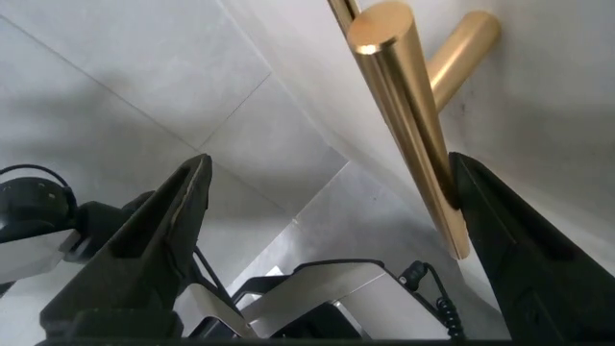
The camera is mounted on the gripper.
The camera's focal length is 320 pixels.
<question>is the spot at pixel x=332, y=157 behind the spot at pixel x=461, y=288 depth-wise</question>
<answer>yep</answer>
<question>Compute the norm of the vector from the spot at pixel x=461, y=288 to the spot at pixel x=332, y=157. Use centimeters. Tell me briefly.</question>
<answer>Approximately 41.0 cm.</answer>
